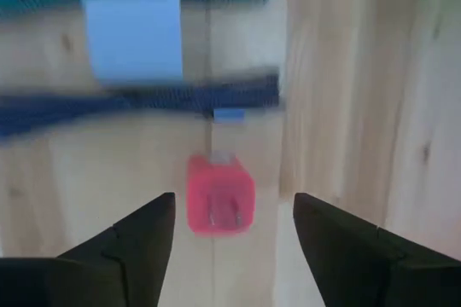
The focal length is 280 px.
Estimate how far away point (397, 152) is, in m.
0.184
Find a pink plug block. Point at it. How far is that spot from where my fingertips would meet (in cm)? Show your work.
Where the fingertips would meet: at (235, 202), depth ≈ 10.9 cm
Pink plug block: at (220, 182), depth ≈ 13.5 cm
Ahead = object depth − fingertip depth = 13.5 − 10.9 = 2.6 cm
Right of the fingertips ≈ -0.5 cm
Down from the fingertips ≈ -0.5 cm
Total distance = √(ahead² + right² + down²) = √(2.6² + (-0.5)² + (-0.5)²) = 2.7 cm
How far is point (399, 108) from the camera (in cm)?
17.7
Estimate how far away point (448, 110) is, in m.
0.180
